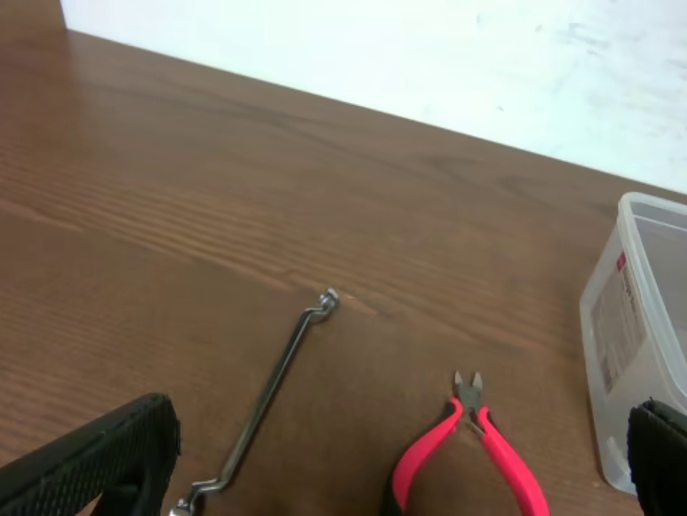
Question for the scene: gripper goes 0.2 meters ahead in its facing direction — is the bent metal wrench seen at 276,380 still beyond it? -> No.
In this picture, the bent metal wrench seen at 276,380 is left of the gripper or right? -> Left.
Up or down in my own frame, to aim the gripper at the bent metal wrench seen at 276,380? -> Down.
